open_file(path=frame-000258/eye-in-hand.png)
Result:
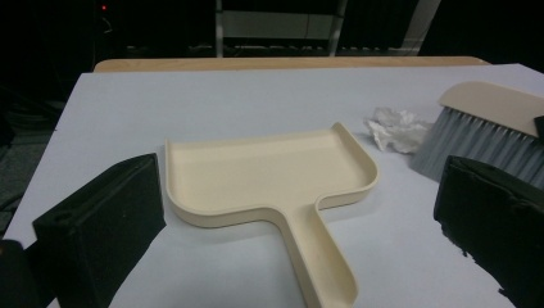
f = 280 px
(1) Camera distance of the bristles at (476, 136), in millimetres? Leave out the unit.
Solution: 243
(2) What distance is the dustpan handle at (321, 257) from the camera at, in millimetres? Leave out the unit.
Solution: 188
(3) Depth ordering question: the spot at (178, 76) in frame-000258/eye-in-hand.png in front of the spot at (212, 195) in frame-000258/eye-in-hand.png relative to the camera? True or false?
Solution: false
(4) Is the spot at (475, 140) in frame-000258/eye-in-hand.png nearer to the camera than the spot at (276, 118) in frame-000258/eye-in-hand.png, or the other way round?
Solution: spot at (475, 140) in frame-000258/eye-in-hand.png
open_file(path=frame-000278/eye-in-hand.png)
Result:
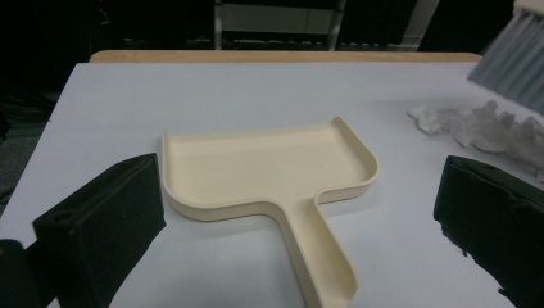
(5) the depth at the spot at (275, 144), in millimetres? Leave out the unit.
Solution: 268
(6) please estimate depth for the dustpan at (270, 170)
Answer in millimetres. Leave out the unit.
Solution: 240
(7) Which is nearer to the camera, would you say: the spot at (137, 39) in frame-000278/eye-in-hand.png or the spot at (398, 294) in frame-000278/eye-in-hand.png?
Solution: spot at (398, 294) in frame-000278/eye-in-hand.png
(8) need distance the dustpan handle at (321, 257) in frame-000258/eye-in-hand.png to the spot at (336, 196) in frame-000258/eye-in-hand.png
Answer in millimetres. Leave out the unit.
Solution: 50
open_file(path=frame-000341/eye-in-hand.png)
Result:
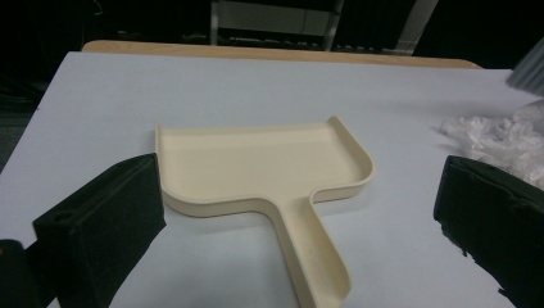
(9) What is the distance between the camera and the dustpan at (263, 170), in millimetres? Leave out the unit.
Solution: 234
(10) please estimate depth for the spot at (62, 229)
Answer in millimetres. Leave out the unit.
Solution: 53
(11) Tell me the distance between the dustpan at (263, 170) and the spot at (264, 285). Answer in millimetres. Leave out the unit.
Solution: 95
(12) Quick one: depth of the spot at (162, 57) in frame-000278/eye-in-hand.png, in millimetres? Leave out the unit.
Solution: 433
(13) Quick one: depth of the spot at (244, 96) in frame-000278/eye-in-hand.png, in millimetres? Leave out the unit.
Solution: 332
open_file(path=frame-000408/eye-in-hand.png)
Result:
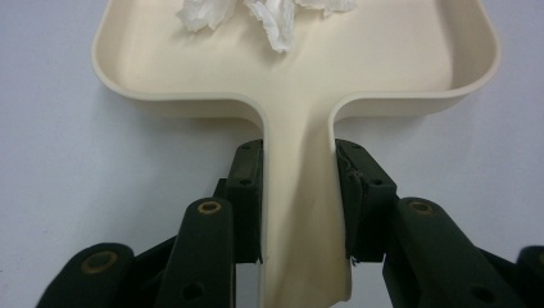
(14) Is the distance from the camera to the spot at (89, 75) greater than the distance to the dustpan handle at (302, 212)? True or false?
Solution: true
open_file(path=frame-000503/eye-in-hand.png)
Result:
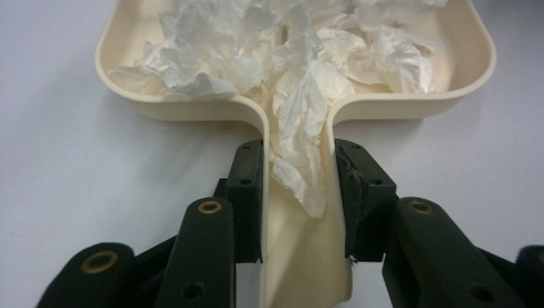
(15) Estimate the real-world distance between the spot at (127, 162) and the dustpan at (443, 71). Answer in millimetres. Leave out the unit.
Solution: 158
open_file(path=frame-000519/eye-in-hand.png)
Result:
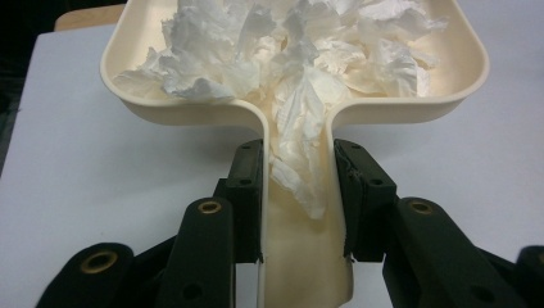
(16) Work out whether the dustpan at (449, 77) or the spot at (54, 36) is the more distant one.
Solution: spot at (54, 36)
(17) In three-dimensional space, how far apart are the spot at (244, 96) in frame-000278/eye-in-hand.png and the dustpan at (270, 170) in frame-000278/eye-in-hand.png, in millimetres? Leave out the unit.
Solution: 127
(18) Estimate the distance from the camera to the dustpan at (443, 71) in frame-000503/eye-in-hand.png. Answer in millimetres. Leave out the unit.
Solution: 127
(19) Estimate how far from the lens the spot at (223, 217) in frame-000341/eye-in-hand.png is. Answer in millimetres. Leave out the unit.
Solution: 196
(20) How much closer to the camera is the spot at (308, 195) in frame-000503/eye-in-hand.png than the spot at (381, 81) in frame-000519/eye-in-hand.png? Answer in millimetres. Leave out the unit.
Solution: 35
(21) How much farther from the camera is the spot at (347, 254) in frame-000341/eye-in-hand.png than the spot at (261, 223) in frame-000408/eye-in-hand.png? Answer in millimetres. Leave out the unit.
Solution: 112
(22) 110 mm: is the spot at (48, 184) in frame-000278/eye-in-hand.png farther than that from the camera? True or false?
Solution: true
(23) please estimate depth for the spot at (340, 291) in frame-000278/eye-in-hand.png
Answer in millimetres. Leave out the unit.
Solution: 164
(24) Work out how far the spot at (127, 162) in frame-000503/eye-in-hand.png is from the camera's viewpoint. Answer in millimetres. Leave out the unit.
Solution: 140
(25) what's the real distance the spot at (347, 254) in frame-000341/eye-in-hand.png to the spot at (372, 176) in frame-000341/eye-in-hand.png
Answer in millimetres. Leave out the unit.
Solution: 74
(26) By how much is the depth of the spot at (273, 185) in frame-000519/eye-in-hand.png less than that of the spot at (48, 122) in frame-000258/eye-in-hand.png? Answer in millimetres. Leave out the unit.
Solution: 1150
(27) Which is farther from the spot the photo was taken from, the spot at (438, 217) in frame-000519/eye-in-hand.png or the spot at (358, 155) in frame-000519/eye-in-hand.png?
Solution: spot at (358, 155) in frame-000519/eye-in-hand.png
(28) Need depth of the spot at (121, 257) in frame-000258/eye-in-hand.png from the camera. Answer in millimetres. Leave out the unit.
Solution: 64
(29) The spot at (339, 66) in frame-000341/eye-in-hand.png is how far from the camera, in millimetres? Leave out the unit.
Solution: 443
